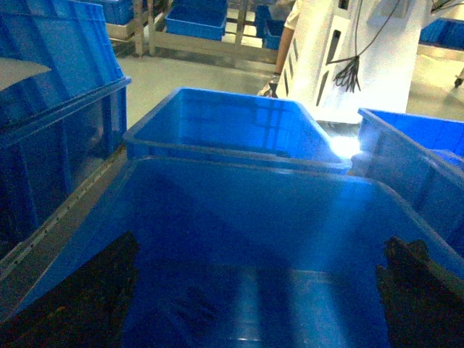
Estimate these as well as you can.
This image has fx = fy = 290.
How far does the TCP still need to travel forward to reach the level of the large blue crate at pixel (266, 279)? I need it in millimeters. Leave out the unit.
214
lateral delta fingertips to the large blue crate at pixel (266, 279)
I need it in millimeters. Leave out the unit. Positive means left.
-32
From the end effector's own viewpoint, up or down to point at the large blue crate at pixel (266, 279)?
down
